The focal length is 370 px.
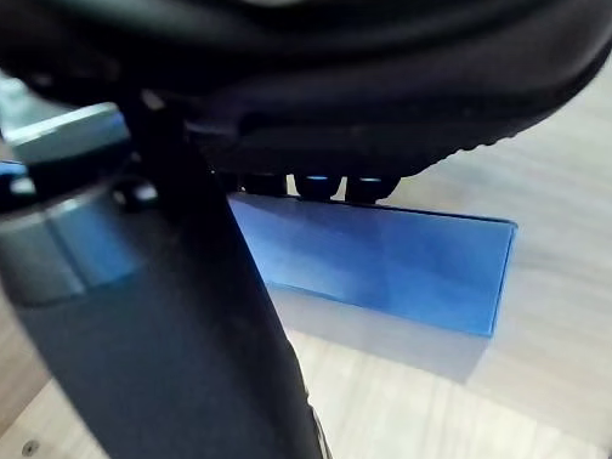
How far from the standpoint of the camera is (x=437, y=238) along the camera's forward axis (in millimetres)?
106

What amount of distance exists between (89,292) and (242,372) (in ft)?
0.094

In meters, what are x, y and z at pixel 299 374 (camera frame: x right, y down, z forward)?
(-0.001, 0.032, 0.079)

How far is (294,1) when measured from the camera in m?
0.044

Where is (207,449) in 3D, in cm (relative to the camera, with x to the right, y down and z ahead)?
(-1.8, 3.9, 6.3)

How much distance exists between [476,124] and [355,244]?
2.28 inches

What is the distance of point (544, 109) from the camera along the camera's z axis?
0.063 metres

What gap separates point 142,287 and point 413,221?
81mm

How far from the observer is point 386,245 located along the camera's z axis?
111 mm

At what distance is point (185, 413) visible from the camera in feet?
0.194

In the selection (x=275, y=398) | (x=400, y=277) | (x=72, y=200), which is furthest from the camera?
(x=400, y=277)

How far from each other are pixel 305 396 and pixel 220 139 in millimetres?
56

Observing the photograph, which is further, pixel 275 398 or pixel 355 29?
pixel 275 398

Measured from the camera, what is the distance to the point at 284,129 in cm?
6.4

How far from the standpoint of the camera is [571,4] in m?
0.046

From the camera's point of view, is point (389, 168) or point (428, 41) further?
point (389, 168)

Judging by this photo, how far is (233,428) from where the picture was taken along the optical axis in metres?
0.064
